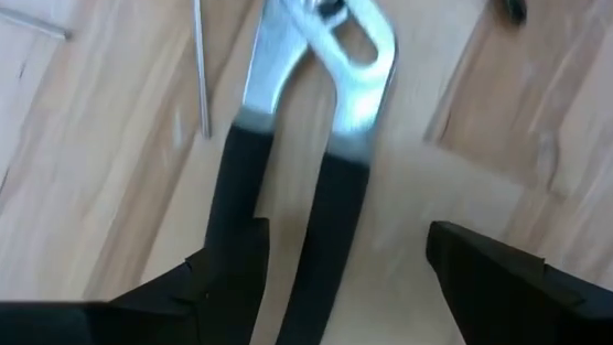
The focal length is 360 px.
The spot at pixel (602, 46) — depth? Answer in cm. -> 8.1
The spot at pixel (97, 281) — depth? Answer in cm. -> 12.7
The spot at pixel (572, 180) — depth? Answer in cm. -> 8.4
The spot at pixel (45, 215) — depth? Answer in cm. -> 13.1
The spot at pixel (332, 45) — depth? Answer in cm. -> 9.8
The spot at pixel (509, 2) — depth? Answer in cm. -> 8.5
